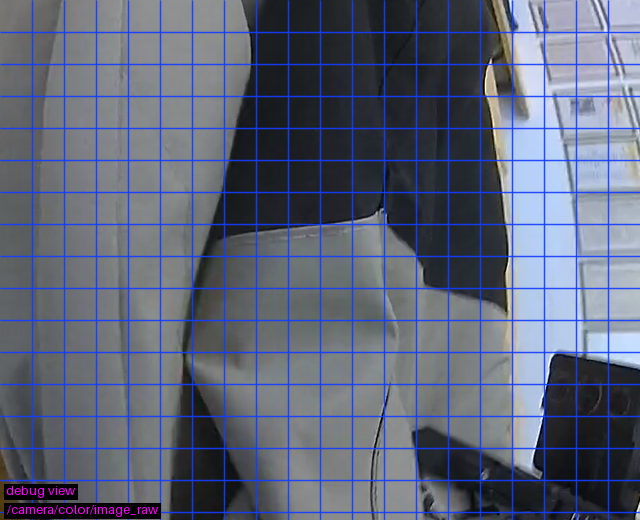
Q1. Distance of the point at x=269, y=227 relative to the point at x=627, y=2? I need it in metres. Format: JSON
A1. {"result_m": 2.13}

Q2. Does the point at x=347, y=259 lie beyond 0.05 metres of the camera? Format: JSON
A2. {"result": true}

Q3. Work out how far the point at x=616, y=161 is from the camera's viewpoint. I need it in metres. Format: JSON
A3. {"result_m": 1.48}

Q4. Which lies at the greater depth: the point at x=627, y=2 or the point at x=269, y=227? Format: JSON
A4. {"result": "point at x=627, y=2"}

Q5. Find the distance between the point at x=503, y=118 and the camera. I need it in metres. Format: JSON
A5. {"result_m": 1.69}

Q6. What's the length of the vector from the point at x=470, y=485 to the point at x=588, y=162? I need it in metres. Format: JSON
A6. {"result_m": 1.64}

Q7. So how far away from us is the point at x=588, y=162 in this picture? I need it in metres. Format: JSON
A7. {"result_m": 1.52}

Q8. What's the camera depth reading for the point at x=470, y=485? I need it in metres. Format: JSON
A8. {"result_m": 0.17}

